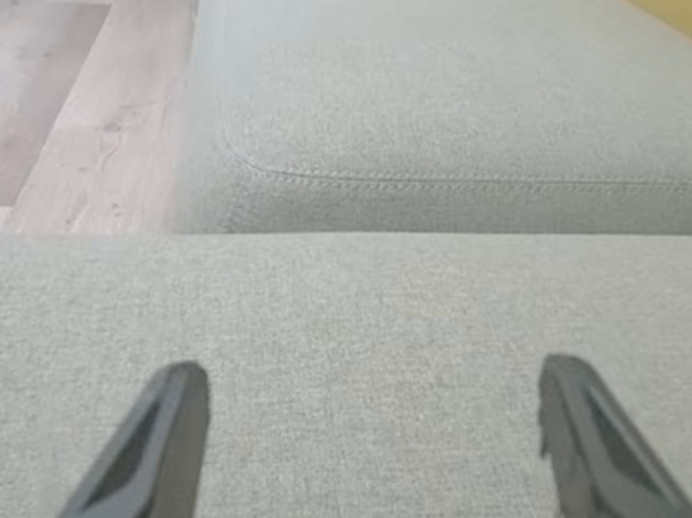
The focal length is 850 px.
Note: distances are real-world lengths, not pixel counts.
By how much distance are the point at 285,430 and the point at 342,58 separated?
1.649 ft

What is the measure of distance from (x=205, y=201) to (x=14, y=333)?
30.1 cm

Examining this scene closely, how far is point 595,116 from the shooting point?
0.656 metres

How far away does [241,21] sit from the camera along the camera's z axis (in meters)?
0.870

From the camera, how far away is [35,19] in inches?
83.70

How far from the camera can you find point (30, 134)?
1.482 metres

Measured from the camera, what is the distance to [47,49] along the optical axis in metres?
1.902

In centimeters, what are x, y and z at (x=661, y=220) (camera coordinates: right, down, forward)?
(22.8, -2.7, 61.0)

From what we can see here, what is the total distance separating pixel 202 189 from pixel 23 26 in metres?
1.657

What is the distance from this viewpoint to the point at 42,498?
0.814ft

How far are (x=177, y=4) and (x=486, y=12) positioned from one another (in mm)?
1692

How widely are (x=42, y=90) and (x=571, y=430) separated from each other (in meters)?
1.733

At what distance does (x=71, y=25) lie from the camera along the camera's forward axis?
2.096 metres

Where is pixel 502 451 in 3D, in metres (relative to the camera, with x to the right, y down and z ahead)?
(0.051, 0.063, 0.272)

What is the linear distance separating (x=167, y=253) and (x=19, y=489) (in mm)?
169

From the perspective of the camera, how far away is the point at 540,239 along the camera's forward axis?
1.457ft

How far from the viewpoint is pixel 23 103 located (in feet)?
5.252

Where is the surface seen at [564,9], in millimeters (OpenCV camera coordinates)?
(241, -274, 945)
